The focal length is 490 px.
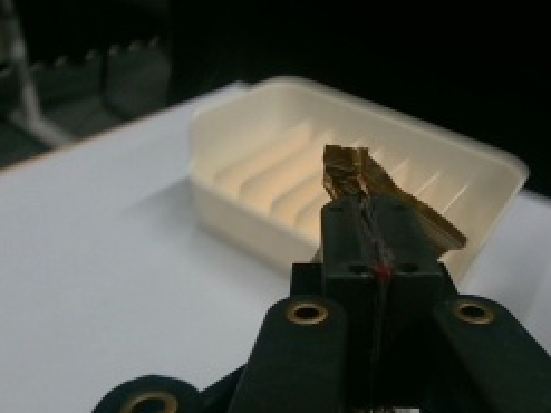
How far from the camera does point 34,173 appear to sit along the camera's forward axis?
464 millimetres

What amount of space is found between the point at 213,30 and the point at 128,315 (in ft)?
4.213

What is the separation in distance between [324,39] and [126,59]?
1.701m

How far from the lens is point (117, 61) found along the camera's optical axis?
2436mm

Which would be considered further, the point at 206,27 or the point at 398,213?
the point at 206,27

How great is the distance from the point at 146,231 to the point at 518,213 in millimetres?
353

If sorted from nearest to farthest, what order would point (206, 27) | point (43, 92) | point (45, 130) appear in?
point (206, 27)
point (45, 130)
point (43, 92)

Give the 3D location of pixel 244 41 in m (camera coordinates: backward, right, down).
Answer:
(-1.293, -0.079, -0.432)

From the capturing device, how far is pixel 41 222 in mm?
406

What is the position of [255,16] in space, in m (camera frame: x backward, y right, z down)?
(-1.230, -0.047, -0.473)

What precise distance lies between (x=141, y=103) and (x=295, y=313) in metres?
2.128

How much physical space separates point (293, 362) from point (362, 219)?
0.042 metres

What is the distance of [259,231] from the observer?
0.358m

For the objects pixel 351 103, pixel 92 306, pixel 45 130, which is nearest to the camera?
pixel 92 306

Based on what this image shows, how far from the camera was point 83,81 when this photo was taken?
2.236 metres

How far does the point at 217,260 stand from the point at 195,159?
0.082m

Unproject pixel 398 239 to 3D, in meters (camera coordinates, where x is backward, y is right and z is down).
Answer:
(-0.089, 0.023, 0.006)

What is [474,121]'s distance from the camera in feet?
2.638

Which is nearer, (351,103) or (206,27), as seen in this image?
(351,103)

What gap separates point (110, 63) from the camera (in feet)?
7.892

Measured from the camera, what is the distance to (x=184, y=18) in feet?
4.866

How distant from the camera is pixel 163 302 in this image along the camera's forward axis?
342mm

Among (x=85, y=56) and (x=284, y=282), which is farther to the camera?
(x=85, y=56)
